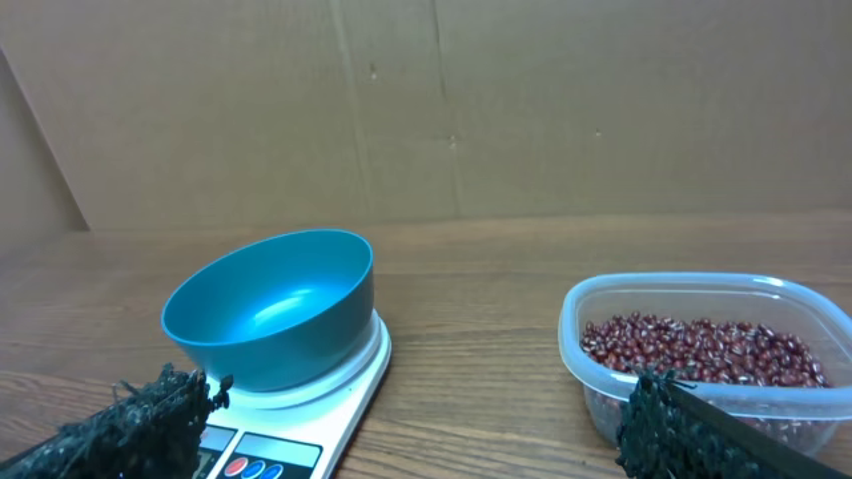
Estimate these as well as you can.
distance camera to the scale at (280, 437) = 30.4 cm
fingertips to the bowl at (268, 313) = 35.1 cm
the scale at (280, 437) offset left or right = left by 10.1 cm
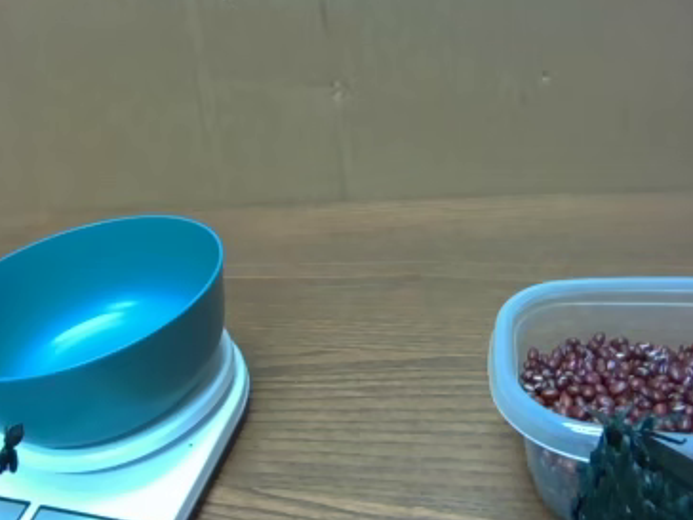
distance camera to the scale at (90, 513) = 30.4 cm
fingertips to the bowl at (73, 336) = 35.0 cm
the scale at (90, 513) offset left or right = left by 10.1 cm
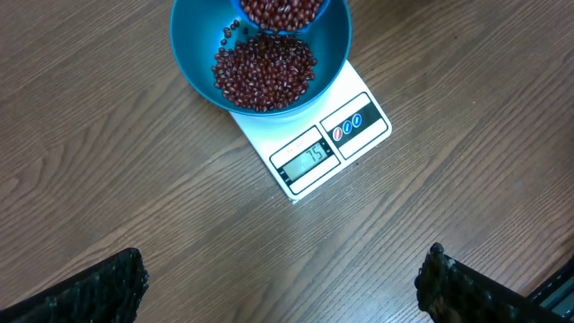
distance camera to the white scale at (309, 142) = 34.5 cm
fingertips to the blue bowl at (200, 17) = 29.2 cm
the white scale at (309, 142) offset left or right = right by 2.5 cm
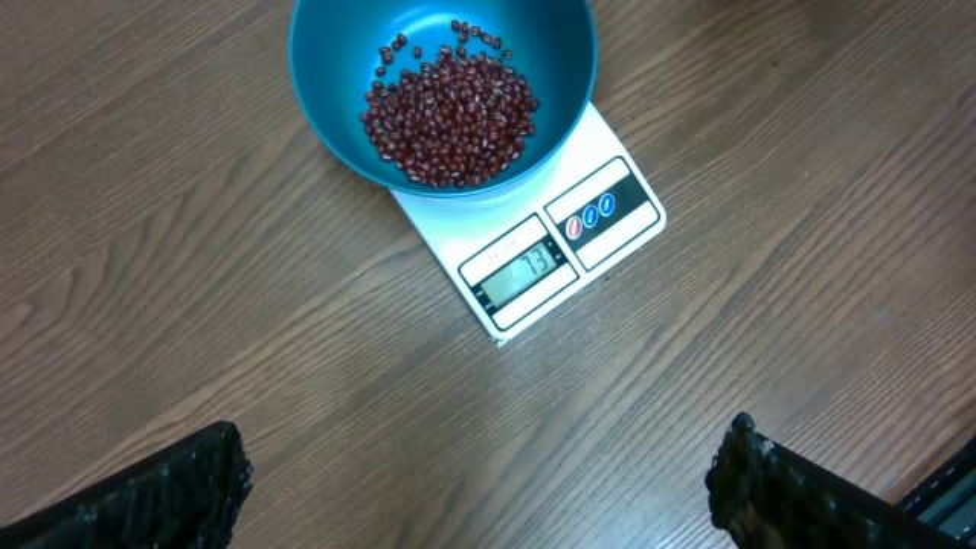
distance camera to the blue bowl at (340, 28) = 30.2 cm
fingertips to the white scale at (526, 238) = 25.8 cm
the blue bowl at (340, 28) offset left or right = left by 9.2 cm
